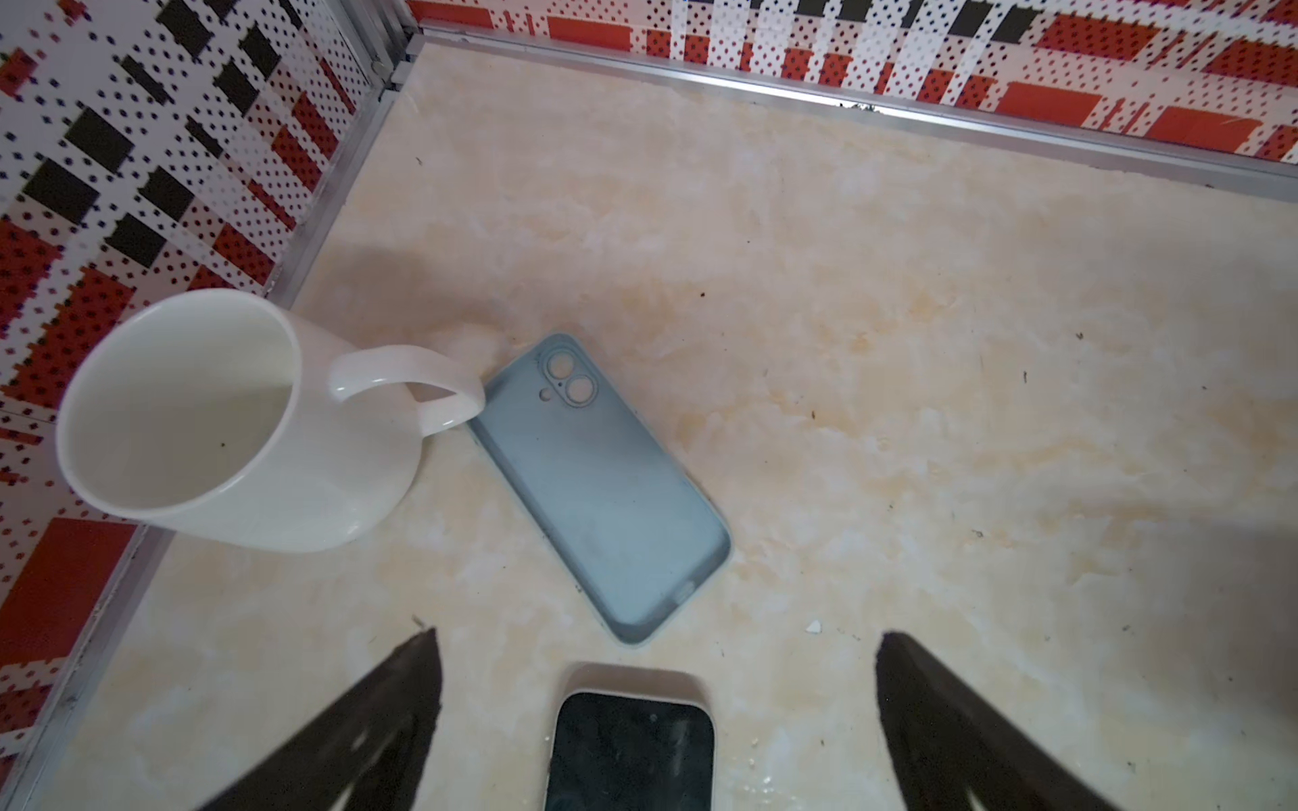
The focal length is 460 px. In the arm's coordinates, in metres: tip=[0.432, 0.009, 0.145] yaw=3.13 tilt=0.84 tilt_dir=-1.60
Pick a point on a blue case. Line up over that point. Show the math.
Blue case: pixel (637, 533)
Going straight down, the gripper lands at: (650, 625)
Offset right in the image: about -0.006 m
Offset up in the image: about 0.040 m
Image right, in the arm's axes = (cos(yaw), sin(yaw)) = (cos(3.13), sin(3.13)) = (-1.000, 0.012)
Image up, in the arm's axes = (-sin(yaw), cos(yaw)) = (-0.012, -1.000)
Move = offset right * image right + offset up * image up = -0.006 * (-1.000, 0.012) + 0.040 * (-0.012, -1.000) = (0.006, -0.040) m
New position = tip + move = (0.432, 0.009) + (0.006, -0.040) = (0.438, -0.031) m
Length of the move = sqrt(0.006^2 + (-0.040)^2) = 0.040 m
Lined up before the move (within 0.02 m)? 0.040 >= 0.02, so no
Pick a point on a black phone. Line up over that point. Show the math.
Black phone: pixel (633, 750)
Going straight down, the gripper lands at: (650, 625)
Offset right in the image: about -0.007 m
Offset up in the image: about -0.046 m
Image right, in the arm's axes = (cos(yaw), sin(yaw)) = (cos(3.13), sin(3.13)) = (-1.000, 0.012)
Image up, in the arm's axes = (-sin(yaw), cos(yaw)) = (-0.012, -1.000)
Move = offset right * image right + offset up * image up = -0.007 * (-1.000, 0.012) + (-0.046) * (-0.012, -1.000) = (0.008, 0.046) m
New position = tip + move = (0.432, 0.009) + (0.008, 0.046) = (0.440, 0.055) m
Length of the move = sqrt(0.008^2 + 0.046^2) = 0.047 m
Lined up before the move (within 0.02 m)? 0.047 >= 0.02, so no
